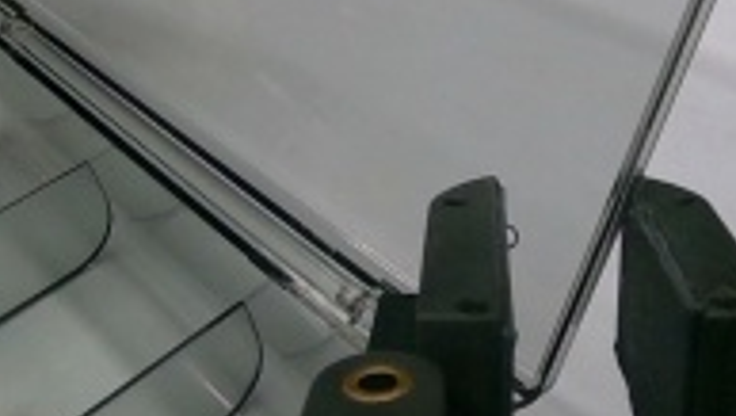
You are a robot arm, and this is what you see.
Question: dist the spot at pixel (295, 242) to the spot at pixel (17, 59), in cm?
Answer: 9.7 centimeters

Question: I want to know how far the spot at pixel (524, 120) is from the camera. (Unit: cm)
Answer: 9.9 centimeters

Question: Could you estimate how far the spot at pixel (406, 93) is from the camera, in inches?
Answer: 4.7 inches

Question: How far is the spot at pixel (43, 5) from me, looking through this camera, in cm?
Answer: 20.5 centimeters

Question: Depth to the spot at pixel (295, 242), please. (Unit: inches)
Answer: 5.0 inches

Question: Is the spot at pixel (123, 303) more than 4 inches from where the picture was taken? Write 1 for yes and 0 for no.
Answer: 1

